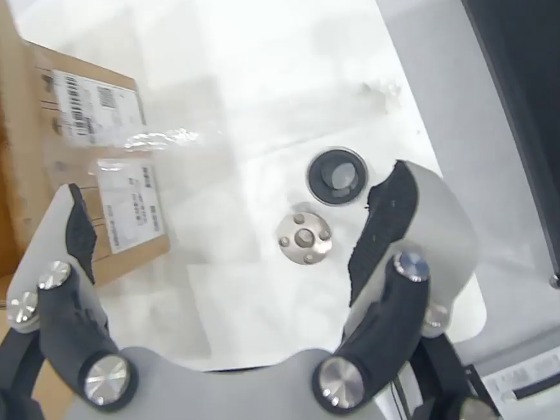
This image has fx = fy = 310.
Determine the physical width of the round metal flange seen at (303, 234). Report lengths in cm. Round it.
6 cm.
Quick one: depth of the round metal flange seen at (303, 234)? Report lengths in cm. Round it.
32 cm.
